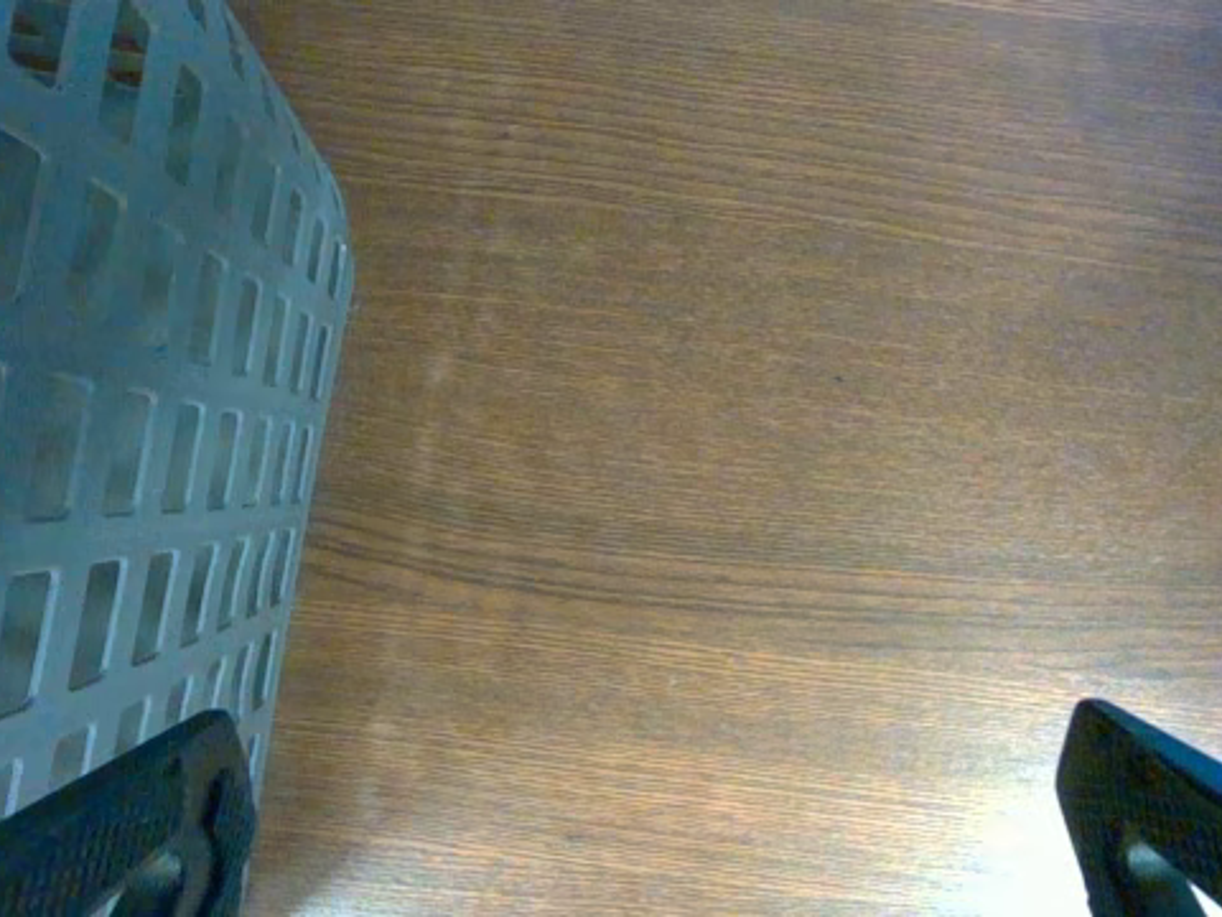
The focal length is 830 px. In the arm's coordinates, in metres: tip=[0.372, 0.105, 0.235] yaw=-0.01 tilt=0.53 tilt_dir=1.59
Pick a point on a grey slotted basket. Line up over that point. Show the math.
Grey slotted basket: pixel (100, 263)
Where the gripper would land: (666, 586)
Gap right in the image ≈ -0.122 m
Gap up in the image ≈ 0.081 m
Image right, in the arm's axes = (cos(yaw), sin(yaw)) = (cos(-0.01), sin(-0.01)) = (1.000, -0.010)
Image up, in the arm's axes = (-sin(yaw), cos(yaw)) = (0.010, 1.000)
Move = gap right · image right + gap up · image up = -0.122 · (1.000, -0.010) + 0.081 · (0.010, 1.000) = (-0.121, 0.082) m
Target = tip + move = (0.372, 0.105) + (-0.121, 0.082) = (0.251, 0.187) m
Length of the move = √((-0.121)² + 0.082²) = 0.146 m
Lined up before the move (within 0.02 m)? 0.146 ≥ 0.02, so no
